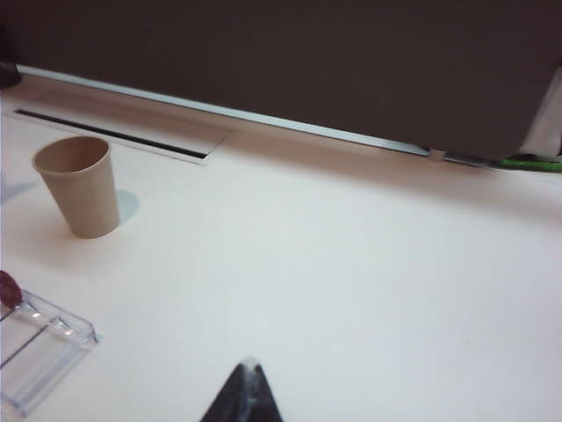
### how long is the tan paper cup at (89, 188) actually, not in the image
111 millimetres.

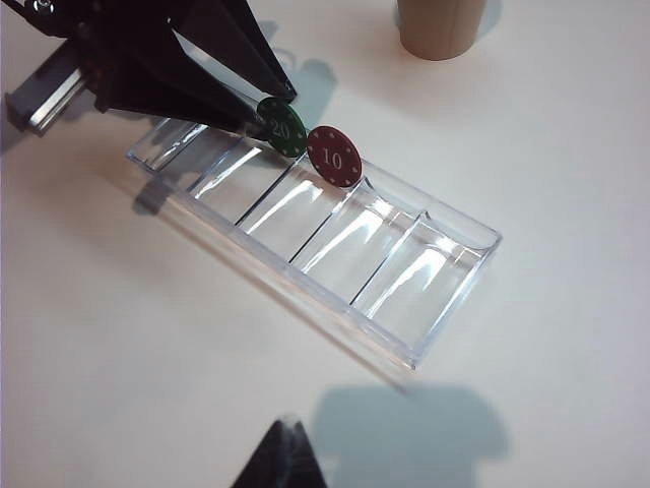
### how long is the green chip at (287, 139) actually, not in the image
37 millimetres.

